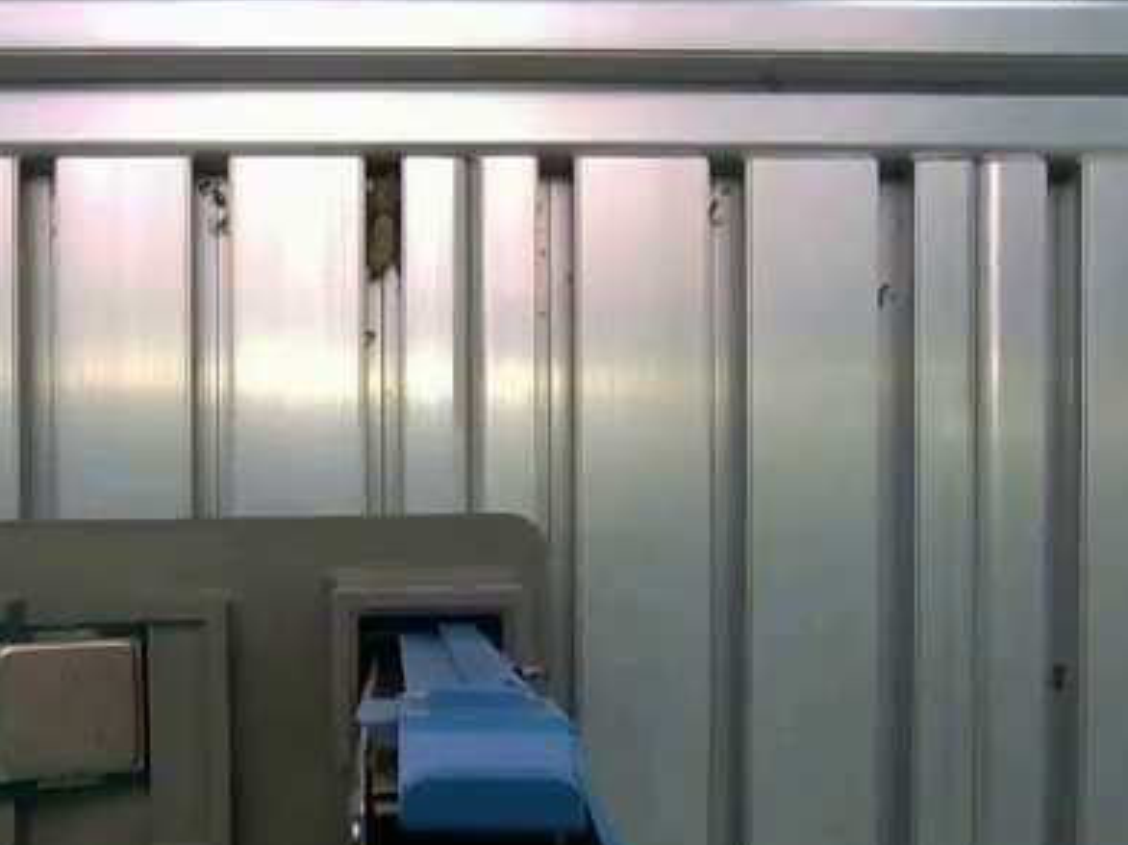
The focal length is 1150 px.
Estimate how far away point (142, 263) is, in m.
0.26
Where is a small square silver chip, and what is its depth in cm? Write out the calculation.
Pixel: (64, 708)
Opposite edges: (61, 636), (67, 786)
Size in the image = sqrt((67 - 61)^2 + (786 - 636)^2) = 150 px
Real size: about 3.3 cm
Distance from the camera = focal length * real size / size in the image = 1150 * 3.3 / 150 = 25.3 cm
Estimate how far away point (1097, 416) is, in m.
0.27
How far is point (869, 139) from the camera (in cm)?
26.6
